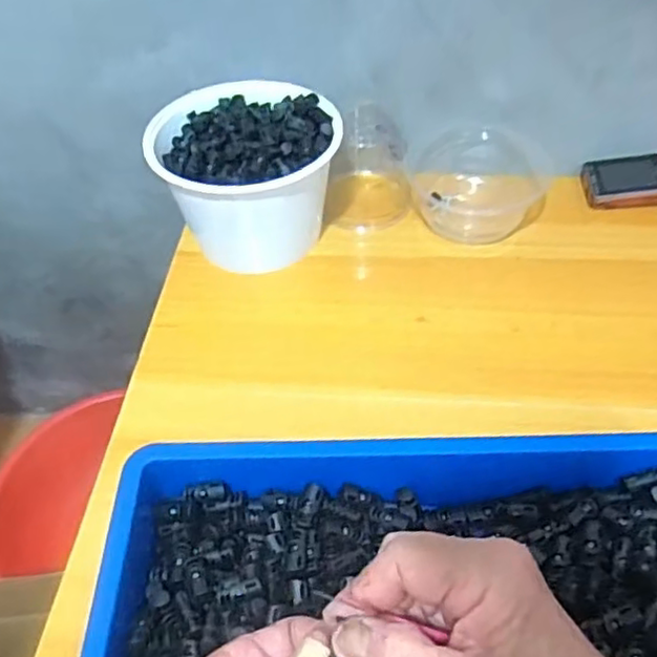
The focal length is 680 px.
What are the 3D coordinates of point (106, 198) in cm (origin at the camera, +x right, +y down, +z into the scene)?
(-25.7, -15.0, 78.3)

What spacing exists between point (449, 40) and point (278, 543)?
0.468 m

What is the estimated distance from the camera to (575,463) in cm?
44.2

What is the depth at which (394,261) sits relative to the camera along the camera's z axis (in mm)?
633

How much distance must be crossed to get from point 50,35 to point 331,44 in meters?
0.271

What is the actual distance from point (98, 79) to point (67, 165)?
120 millimetres

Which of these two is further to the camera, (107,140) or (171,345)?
(107,140)

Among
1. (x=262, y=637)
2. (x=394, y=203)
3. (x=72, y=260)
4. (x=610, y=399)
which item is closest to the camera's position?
(x=262, y=637)

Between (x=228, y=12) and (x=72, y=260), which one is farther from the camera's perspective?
(x=72, y=260)

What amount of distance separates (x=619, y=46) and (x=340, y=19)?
0.255 meters

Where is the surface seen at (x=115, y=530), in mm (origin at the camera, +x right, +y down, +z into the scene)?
(-123, 117, 393)

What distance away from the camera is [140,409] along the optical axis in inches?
20.86

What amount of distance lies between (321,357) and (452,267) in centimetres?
15.2

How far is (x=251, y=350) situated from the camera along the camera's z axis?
582 millimetres

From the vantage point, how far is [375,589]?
29.0cm

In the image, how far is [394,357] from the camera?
567 mm

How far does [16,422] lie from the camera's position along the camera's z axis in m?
1.140

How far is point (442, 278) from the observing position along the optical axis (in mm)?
612

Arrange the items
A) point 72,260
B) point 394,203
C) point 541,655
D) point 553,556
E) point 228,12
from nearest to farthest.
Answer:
point 541,655 → point 553,556 → point 228,12 → point 394,203 → point 72,260

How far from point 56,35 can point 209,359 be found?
1.161ft

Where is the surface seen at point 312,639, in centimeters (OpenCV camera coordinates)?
(-0.7, 13.4, 29.4)

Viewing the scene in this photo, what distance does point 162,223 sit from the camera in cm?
80.9

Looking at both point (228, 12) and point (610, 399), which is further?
point (228, 12)
